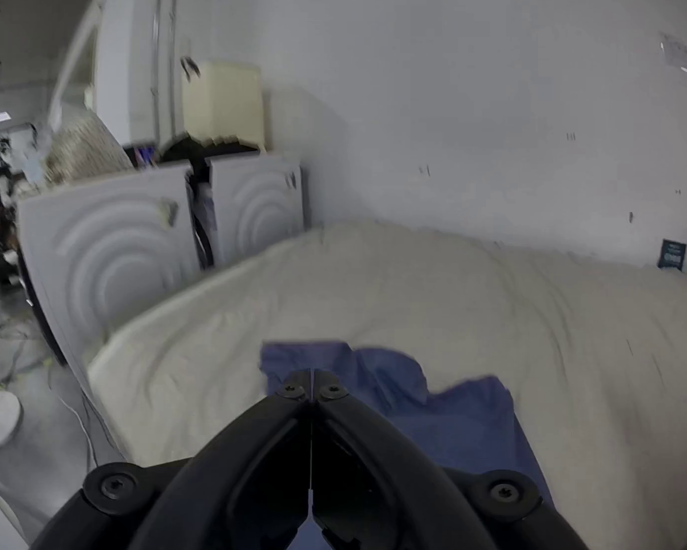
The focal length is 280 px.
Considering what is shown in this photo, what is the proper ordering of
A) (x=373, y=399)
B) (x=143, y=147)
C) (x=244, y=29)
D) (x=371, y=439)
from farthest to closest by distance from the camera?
(x=244, y=29) → (x=143, y=147) → (x=373, y=399) → (x=371, y=439)

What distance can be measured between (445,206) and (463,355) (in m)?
0.879

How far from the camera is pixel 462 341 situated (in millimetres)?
502

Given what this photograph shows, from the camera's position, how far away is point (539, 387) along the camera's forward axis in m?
0.374

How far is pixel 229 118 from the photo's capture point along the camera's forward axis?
112.7 centimetres

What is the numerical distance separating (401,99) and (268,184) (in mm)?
707

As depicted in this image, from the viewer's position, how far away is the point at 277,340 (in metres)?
0.515

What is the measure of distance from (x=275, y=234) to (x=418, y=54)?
104.5 cm

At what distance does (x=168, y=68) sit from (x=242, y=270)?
5.083 ft

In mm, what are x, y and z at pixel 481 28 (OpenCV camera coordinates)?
(607, -980, 777)

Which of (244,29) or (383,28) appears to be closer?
(383,28)

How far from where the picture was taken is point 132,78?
1.052 metres

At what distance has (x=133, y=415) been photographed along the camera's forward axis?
331mm

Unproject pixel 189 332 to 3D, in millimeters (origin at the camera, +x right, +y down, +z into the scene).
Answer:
(-310, 125, 518)

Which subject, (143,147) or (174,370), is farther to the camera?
(143,147)

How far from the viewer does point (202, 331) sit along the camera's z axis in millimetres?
524

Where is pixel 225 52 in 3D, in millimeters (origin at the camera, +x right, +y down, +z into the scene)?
(-764, -1475, 1374)

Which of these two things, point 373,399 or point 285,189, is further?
point 285,189

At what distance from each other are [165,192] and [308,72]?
1016 mm

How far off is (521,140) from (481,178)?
24.1cm

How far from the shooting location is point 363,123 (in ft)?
3.972

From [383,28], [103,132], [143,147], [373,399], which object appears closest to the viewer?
[373,399]

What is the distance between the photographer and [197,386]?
398 millimetres
